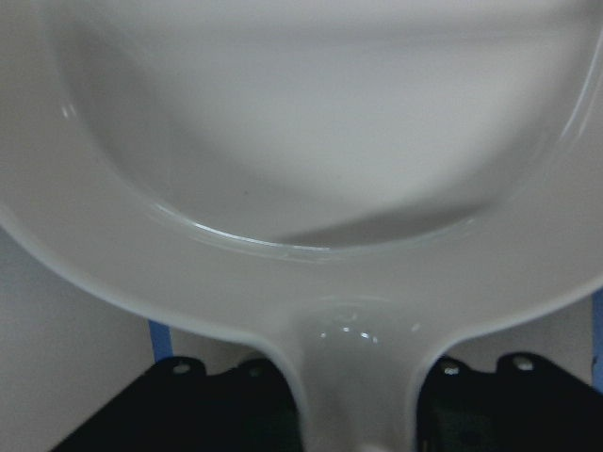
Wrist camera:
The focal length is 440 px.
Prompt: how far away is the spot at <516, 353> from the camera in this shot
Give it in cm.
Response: 11.4 centimetres.

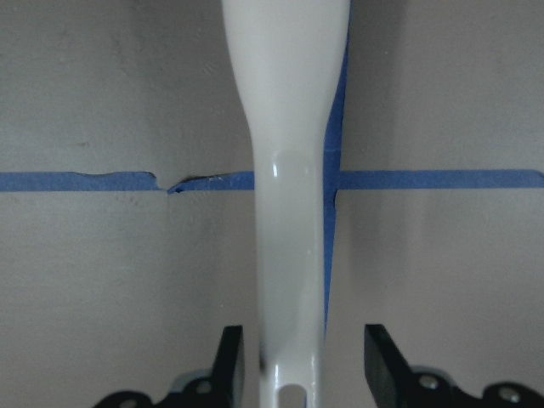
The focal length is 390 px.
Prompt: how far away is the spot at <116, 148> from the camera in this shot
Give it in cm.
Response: 18.3 centimetres.

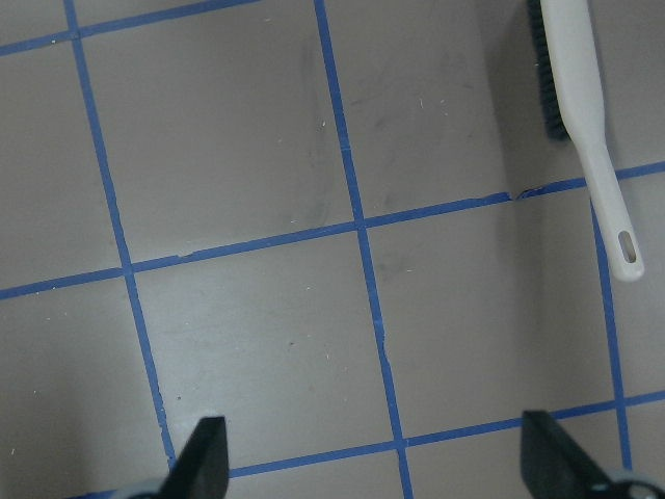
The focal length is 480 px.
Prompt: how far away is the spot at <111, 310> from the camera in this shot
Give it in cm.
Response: 50.1 centimetres.

